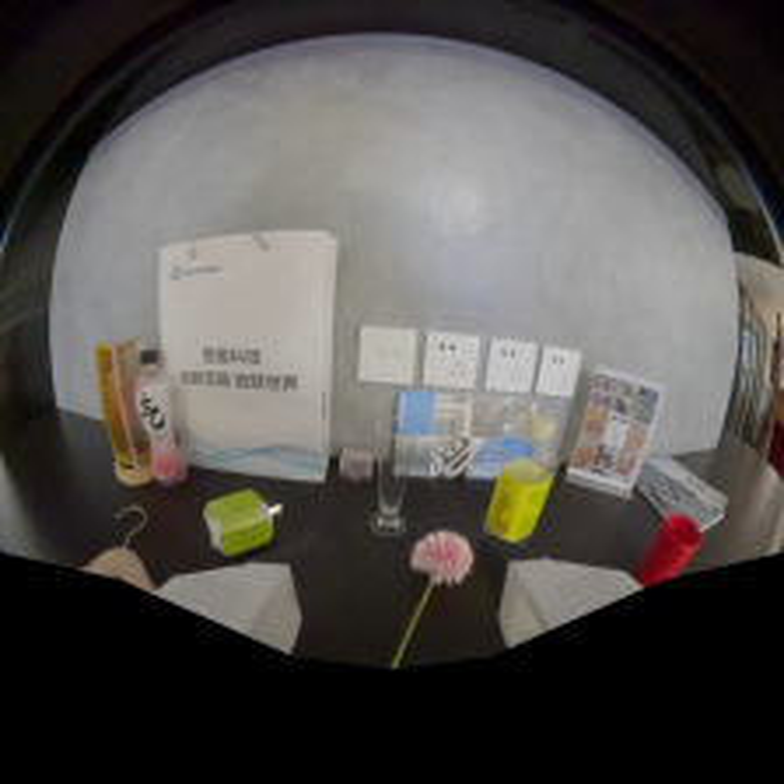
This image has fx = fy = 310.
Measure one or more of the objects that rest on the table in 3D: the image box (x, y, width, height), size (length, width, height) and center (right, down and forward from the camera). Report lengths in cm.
- green charger: [203, 490, 81, 66], [8.8, 4.4, 5.6], [-16.6, 15.4, 29.2] cm
- pink flower: [410, 532, 62, 52], [6.0, 3.3, 5.0], [5.0, 17.8, 28.1] cm

